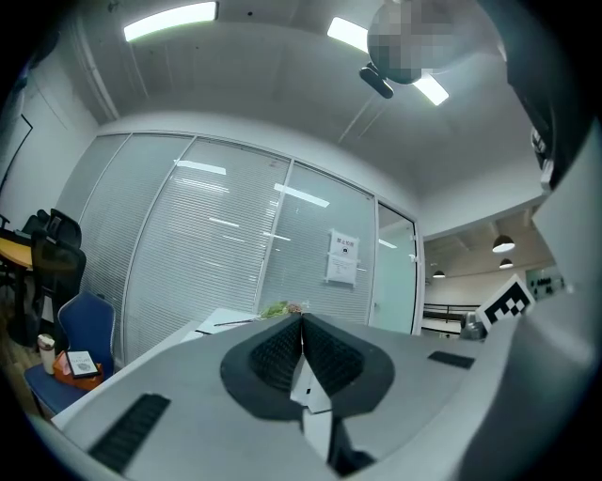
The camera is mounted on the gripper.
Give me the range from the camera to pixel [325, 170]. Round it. About 1.6m.
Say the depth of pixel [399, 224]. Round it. About 1.9m.
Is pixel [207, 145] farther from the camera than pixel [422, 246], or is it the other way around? Pixel [422, 246].
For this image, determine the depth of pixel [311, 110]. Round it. About 1.8m.
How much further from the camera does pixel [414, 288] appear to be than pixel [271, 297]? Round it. About 0.7m.
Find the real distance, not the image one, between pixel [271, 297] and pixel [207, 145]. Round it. About 1.7m.
